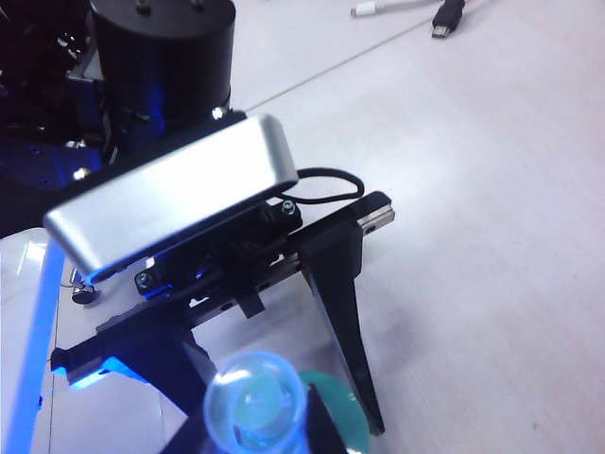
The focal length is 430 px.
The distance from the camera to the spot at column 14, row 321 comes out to 13.1 inches.
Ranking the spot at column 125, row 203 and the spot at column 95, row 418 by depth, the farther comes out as the spot at column 95, row 418.
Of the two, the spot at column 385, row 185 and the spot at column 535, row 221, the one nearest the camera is the spot at column 535, row 221.
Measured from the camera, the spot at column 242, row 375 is 4.1 inches away.
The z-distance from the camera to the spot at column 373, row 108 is 13.9 inches.
